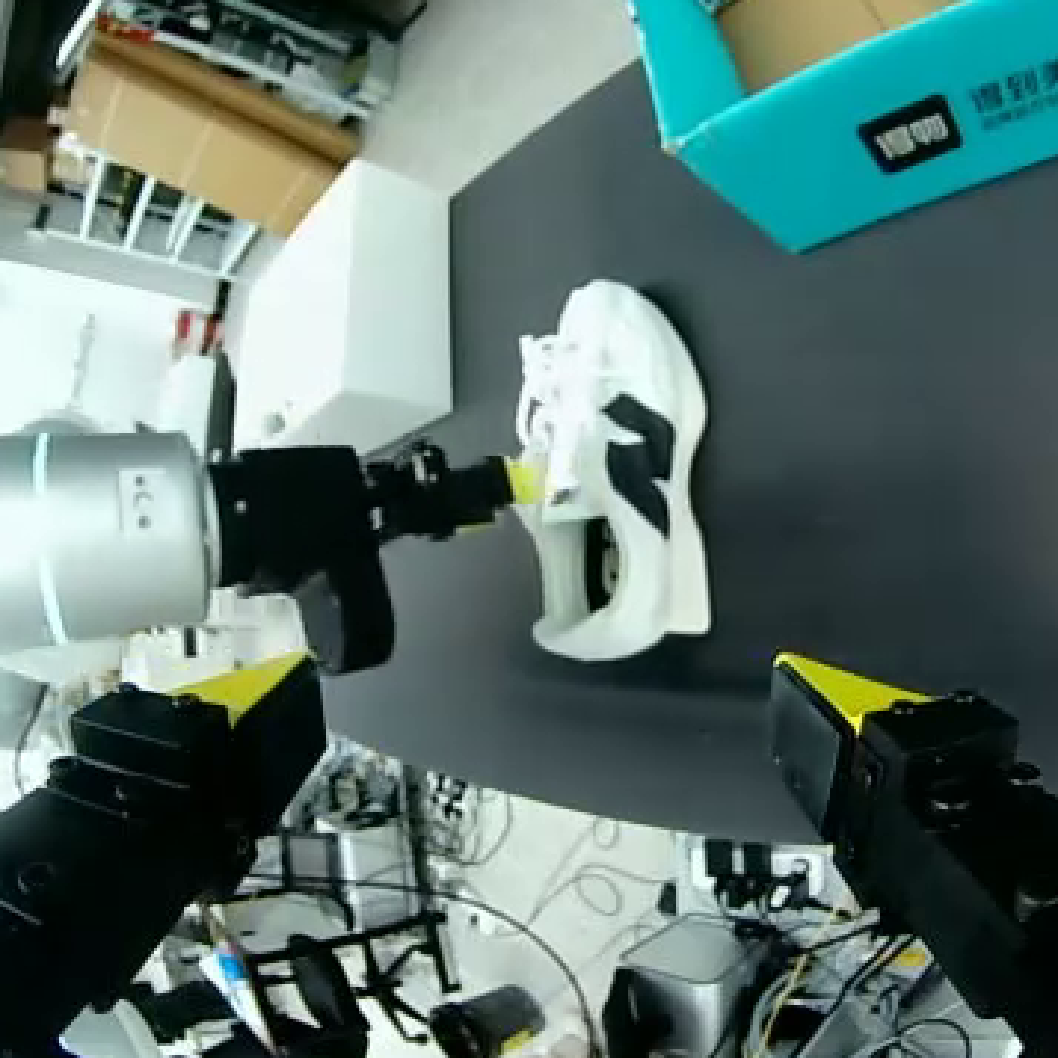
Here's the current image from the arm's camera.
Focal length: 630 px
- real length of the shoe seen at [620, 502], in cm?
- 28.1 centimeters or so.
